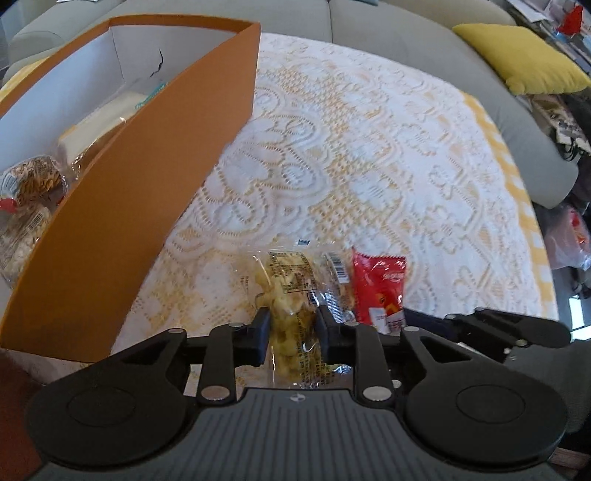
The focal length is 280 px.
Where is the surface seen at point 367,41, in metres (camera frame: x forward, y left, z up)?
(0.466, -0.155, 0.451)

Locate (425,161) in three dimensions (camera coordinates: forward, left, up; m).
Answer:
(0.305, -0.160, 0.107)

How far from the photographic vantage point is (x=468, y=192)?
0.981 feet

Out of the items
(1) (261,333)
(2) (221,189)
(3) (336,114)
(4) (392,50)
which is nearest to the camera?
(1) (261,333)

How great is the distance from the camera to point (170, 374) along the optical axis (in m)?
0.068

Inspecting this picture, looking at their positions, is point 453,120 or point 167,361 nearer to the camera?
point 167,361

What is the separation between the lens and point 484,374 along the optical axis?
0.058 meters

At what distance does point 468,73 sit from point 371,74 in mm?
388

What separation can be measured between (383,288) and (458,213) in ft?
0.532

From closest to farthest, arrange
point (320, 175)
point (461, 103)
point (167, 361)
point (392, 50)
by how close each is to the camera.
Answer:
point (167, 361) < point (320, 175) < point (461, 103) < point (392, 50)

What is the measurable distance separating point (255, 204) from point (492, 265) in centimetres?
27.0

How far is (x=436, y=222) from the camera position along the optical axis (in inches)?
10.50

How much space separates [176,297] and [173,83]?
14.9 centimetres

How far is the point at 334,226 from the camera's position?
24.0 centimetres

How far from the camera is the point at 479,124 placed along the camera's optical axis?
39.3 centimetres

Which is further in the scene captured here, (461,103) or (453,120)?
(461,103)

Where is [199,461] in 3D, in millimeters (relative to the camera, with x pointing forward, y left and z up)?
(38, 18, -41)

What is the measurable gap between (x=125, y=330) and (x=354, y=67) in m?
0.468

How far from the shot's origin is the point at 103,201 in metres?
0.114

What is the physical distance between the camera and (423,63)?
1.531 feet

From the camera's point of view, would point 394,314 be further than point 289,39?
No

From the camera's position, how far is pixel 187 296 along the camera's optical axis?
19.4 centimetres
